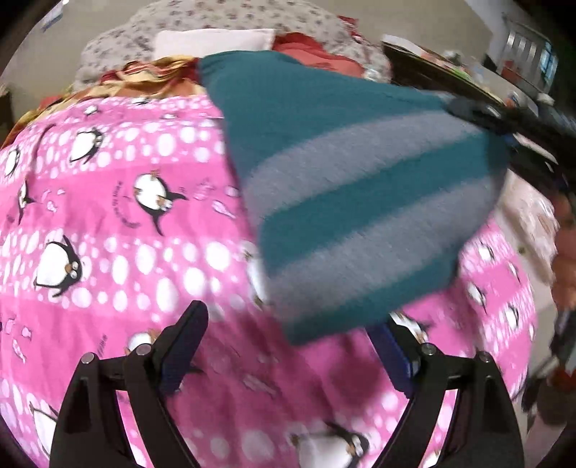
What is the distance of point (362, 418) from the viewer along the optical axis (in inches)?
4.20

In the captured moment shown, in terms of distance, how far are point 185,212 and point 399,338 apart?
17.5cm

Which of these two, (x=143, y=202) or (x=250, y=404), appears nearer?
(x=250, y=404)

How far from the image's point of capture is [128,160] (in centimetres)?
16.1

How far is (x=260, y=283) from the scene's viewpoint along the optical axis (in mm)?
159

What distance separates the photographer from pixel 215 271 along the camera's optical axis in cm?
15.6

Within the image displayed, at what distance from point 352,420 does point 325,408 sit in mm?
22

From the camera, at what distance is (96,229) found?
13.7 centimetres

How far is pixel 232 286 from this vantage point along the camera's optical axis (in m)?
0.153

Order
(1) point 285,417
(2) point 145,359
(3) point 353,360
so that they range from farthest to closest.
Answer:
(3) point 353,360
(1) point 285,417
(2) point 145,359

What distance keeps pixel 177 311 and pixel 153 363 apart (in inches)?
2.94

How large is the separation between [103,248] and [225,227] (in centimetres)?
10.8

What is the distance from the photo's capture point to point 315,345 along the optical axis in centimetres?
13.7

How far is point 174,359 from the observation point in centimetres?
7.1

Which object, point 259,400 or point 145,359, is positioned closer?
point 145,359

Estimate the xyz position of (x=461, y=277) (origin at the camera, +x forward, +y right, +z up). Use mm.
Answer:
(232, 242, -49)

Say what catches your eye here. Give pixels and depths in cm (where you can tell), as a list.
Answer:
- pink penguin quilt (118, 223): 14.9 cm
- striped knit garment (356, 201)

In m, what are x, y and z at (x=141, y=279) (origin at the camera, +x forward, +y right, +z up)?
(0.136, -0.106, -0.027)
